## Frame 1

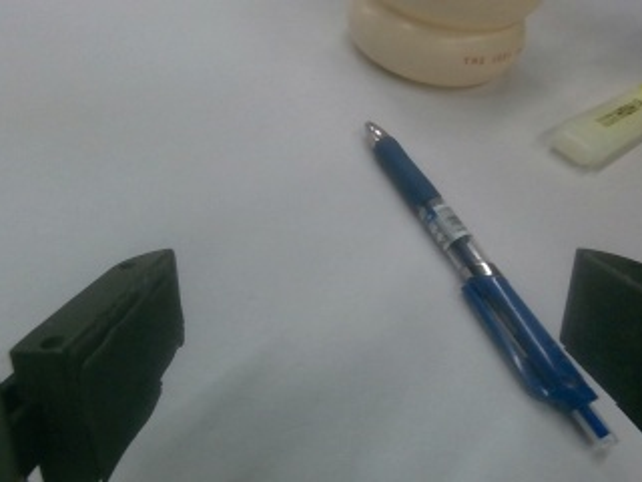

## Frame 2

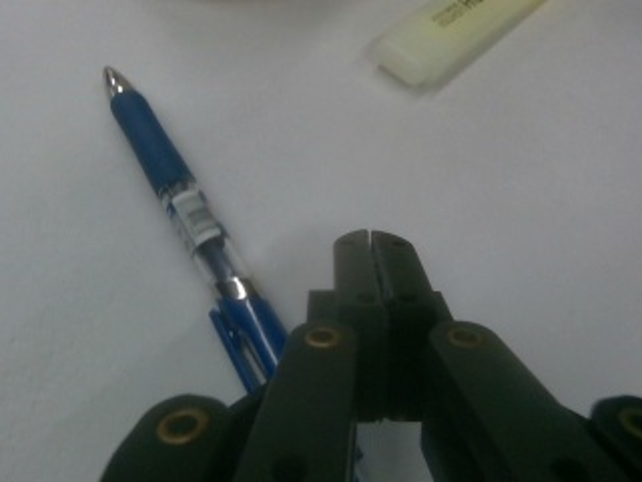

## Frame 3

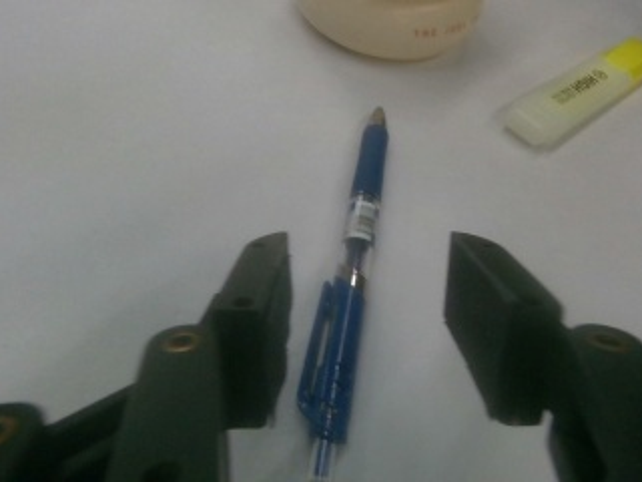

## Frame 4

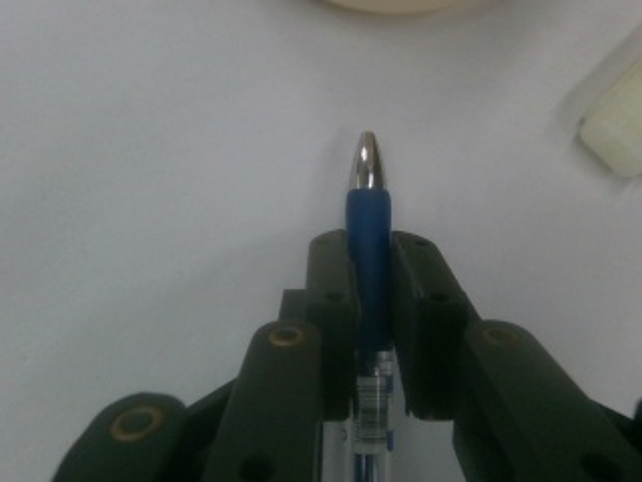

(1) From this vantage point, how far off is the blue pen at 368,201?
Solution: 9.3cm.
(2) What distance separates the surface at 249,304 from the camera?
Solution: 11.2cm.
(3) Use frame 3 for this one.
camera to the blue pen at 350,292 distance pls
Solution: 14.5cm.
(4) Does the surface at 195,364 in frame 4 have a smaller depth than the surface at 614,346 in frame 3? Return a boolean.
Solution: False
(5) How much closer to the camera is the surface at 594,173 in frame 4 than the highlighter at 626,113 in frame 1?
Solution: 8.9cm.
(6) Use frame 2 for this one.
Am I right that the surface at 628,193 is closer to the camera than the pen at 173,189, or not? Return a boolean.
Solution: False
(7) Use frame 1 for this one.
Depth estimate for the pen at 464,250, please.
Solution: 15.7cm.
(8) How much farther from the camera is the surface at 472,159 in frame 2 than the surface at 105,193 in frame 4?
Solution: 3.6cm.
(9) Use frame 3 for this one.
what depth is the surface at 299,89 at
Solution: 20.8cm.
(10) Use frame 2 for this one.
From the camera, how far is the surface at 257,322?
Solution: 10.9cm.
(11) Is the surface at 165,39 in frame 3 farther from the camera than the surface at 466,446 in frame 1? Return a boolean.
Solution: True
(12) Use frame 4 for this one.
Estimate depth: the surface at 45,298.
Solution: 10.7cm.
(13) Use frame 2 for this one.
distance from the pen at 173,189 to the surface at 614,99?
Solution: 16.9cm.
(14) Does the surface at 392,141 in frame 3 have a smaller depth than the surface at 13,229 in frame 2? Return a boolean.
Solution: False
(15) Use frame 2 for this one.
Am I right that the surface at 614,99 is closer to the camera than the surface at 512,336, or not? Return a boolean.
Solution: False
